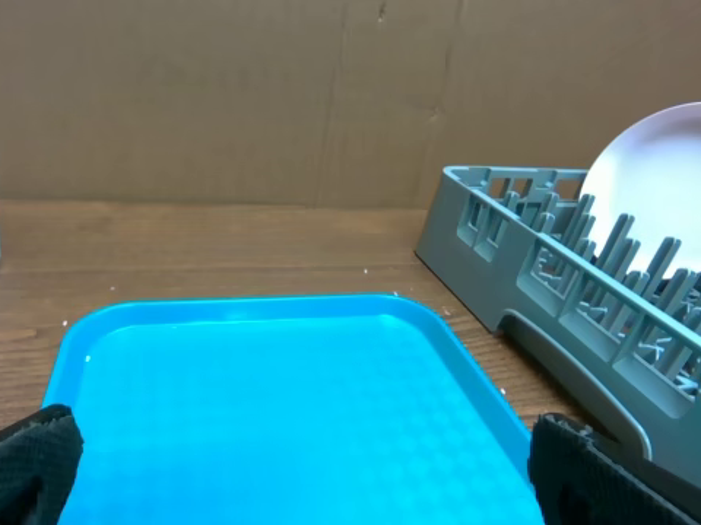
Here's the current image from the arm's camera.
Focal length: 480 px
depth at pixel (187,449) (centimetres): 28
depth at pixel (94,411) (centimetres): 28
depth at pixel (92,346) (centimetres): 33
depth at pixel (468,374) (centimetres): 37
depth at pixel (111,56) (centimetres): 49
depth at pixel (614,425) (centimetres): 34
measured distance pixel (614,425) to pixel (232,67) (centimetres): 50
